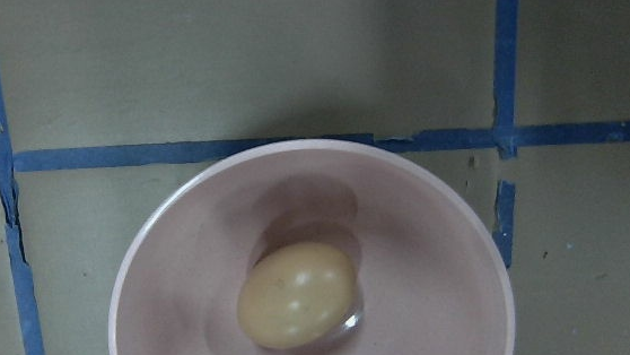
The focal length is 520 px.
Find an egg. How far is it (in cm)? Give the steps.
Pixel: (299, 293)
Edges: (239, 323), (352, 266)
Span in the image = sqrt((352 - 239)^2 + (323 - 266)^2) = 127 px
Physical span ≈ 5.6 cm
Distance from the camera = focal length * physical span / span in the image = 520 * 5.6 / 127 = 22.9 cm
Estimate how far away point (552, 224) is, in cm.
23.9
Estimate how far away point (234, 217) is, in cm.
22.2
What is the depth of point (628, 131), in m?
0.231
